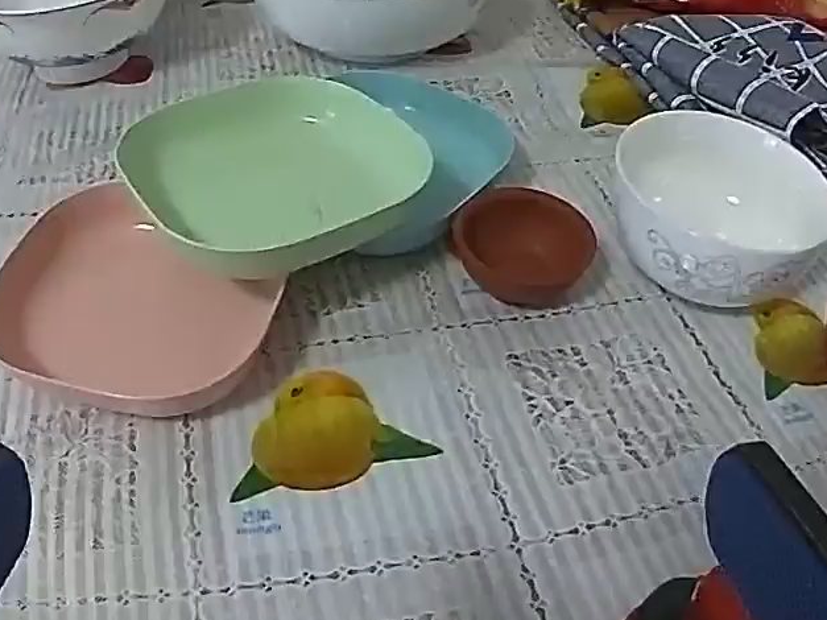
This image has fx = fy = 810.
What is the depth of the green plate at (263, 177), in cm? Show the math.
Real span ≈ 13.6 cm
Edge pixels: (151, 216), (406, 125)
Span in the image = √((406 − 151)² + (216 − 125)²) = 271 px
Depth = focal length × real span / span in the image = 810 × 13.6 / 271 = 40.6 cm
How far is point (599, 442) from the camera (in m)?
0.33
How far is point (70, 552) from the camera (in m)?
0.28
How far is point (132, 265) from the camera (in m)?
0.40
